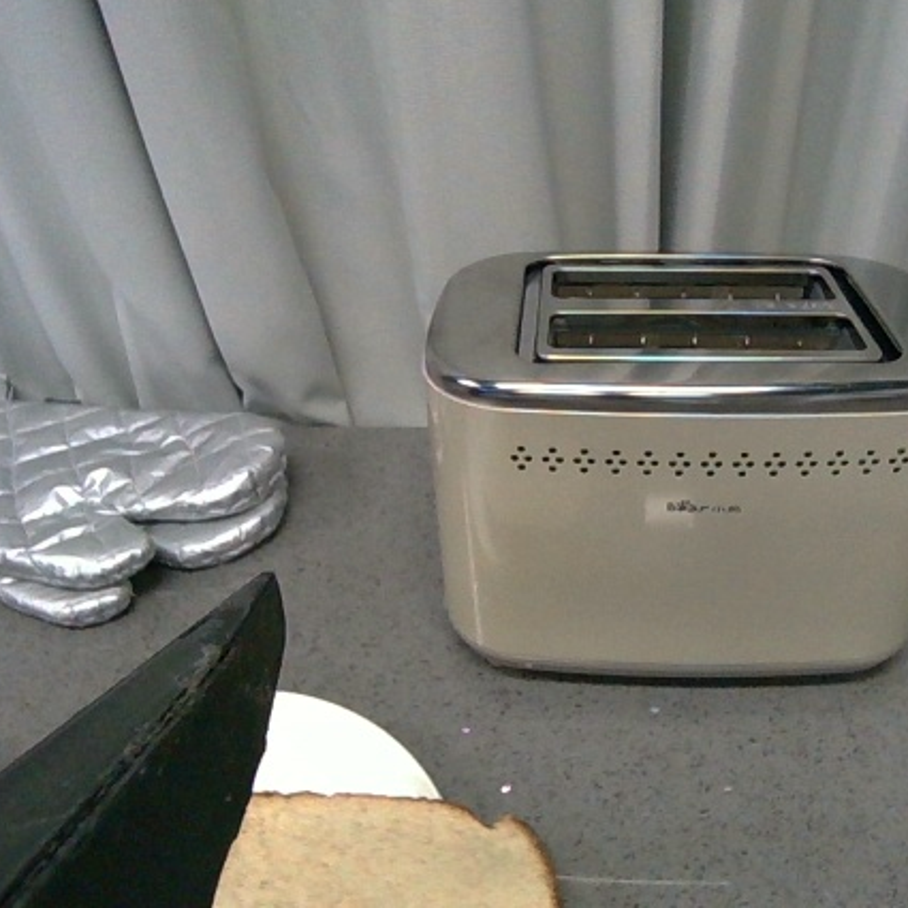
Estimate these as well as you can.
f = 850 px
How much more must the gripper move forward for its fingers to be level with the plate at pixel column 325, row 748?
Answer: 18.3 centimeters
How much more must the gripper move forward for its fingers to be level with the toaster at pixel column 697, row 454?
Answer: 21.9 centimeters
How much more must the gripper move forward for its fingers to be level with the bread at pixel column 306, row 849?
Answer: 12.6 centimeters
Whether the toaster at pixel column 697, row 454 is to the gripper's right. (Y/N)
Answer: Y
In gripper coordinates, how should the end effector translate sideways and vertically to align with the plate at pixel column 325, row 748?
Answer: 11.1 centimeters to the left; 26.4 centimeters down
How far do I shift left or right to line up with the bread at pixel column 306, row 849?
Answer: 10.4 centimeters to the left
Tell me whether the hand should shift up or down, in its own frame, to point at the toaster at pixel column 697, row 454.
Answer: down
